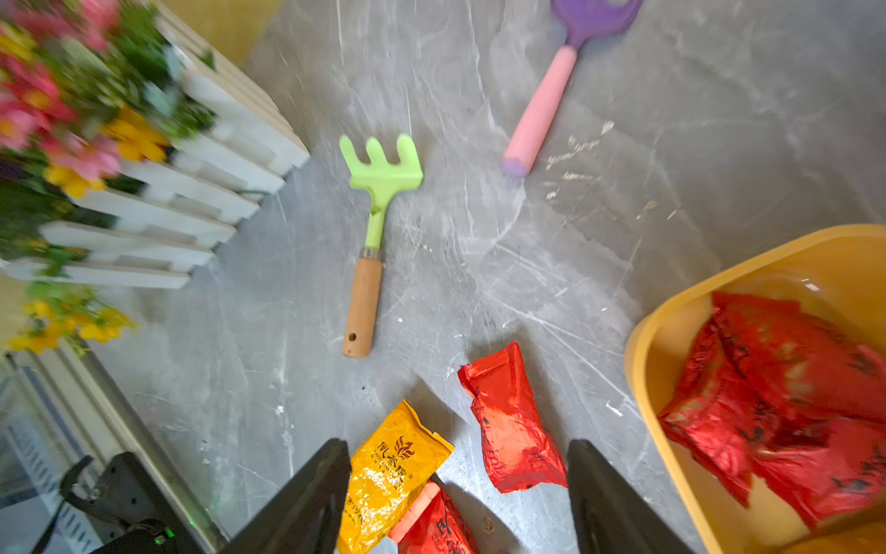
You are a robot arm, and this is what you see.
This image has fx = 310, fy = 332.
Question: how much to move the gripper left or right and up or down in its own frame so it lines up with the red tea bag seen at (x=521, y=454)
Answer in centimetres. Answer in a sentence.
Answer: The in-plane displacement from the gripper axis to the red tea bag seen at (x=521, y=454) amounts to 4.7 centimetres to the right and 11.4 centimetres down.

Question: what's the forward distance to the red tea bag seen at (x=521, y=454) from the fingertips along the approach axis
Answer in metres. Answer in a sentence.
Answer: The forward distance from the fingertips along the approach axis to the red tea bag seen at (x=521, y=454) is 0.082 metres.

